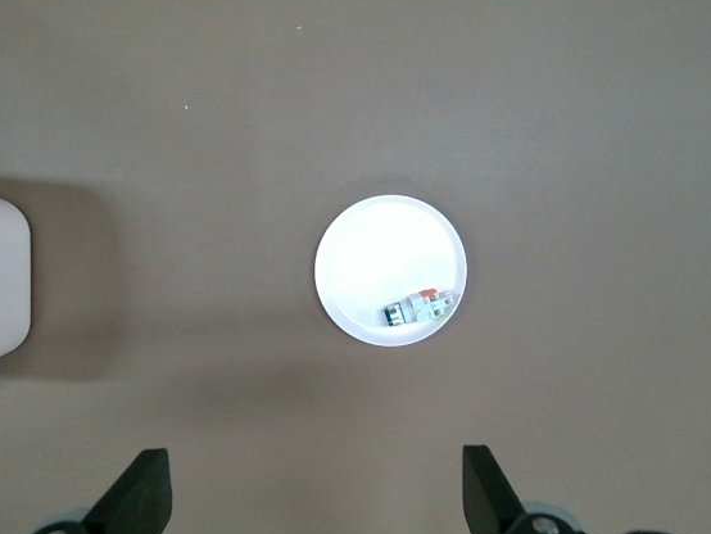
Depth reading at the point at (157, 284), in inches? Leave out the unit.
24.6

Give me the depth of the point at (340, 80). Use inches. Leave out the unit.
23.8

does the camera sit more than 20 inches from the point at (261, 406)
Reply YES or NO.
YES.

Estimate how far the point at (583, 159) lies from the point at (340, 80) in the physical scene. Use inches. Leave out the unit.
12.3

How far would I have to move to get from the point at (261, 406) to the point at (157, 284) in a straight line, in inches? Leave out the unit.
8.1

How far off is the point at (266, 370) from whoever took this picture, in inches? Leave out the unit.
25.0

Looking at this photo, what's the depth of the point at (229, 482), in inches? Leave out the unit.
25.5

